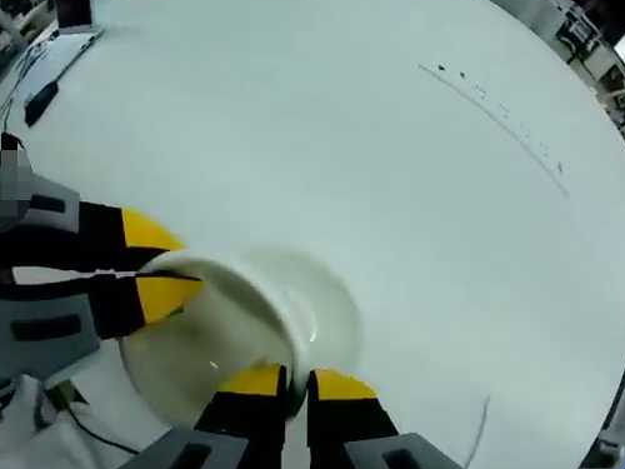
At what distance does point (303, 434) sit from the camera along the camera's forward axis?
177 mm

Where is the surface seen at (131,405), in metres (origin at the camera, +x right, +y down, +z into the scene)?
(-0.174, 0.167, 0.172)

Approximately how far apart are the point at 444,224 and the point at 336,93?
0.564ft

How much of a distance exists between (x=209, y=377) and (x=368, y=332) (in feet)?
0.42

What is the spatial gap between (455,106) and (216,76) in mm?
285

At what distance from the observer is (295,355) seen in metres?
0.10

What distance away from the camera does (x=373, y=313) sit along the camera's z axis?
0.20 meters

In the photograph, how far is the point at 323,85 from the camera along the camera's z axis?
255mm

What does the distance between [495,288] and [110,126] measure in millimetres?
472

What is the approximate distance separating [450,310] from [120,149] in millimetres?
380

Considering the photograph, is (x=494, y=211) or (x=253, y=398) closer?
(x=253, y=398)

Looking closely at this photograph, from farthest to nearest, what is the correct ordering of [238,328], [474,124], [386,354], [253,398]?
[474,124] > [386,354] > [238,328] > [253,398]

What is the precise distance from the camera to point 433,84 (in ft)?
0.87

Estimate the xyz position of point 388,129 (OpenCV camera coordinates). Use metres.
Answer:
(0.077, -0.105, 0.244)

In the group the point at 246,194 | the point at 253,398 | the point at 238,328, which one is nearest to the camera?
the point at 253,398

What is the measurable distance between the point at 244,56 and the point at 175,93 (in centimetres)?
9.5

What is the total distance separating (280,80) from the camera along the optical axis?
0.26 metres

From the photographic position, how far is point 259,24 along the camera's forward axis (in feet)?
0.93

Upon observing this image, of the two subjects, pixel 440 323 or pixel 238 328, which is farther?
pixel 440 323

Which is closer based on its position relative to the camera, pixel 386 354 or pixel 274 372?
pixel 274 372

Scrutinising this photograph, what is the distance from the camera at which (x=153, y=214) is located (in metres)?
0.22

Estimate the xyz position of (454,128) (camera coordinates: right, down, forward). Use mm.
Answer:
(161, -120, 250)

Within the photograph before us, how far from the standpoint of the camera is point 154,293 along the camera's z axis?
0.09 meters
